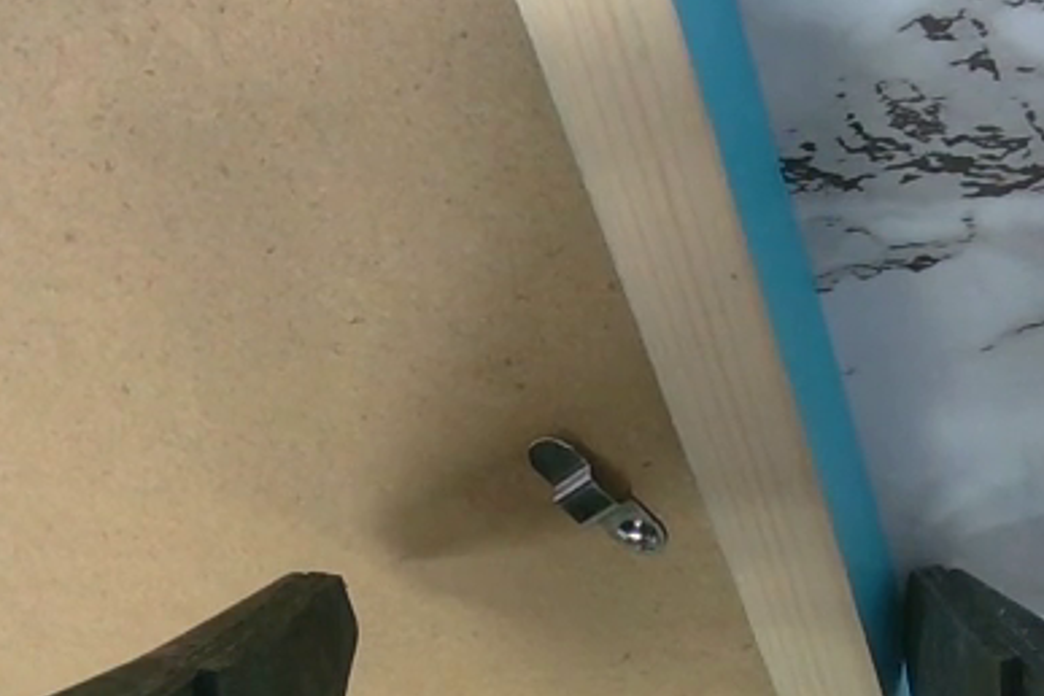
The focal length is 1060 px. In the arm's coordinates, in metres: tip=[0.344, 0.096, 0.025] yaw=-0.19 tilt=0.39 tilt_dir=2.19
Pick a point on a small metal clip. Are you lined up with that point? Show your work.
Small metal clip: pixel (581, 495)
Spot straight below the gripper: (636, 569)
Offset right in the picture ≈ -0.007 m
Offset up in the picture ≈ 0.013 m
Picture right, in the arm's axes = (cos(yaw), sin(yaw)) = (cos(-0.19), sin(-0.19)) = (0.982, -0.189)
Picture up, in the arm's axes = (-sin(yaw), cos(yaw)) = (0.189, 0.982)
Move = offset right · picture right + offset up · picture up = -0.007 · (0.982, -0.189) + 0.013 · (0.189, 0.982) = (-0.004, 0.014) m
Target = tip + move = (0.344, 0.096) + (-0.004, 0.014) = (0.340, 0.110) m
Distance to move = √((-0.004)² + 0.014²) = 0.015 m
Lined up (within 0.02 m)? 0.015 < 0.02, so yes
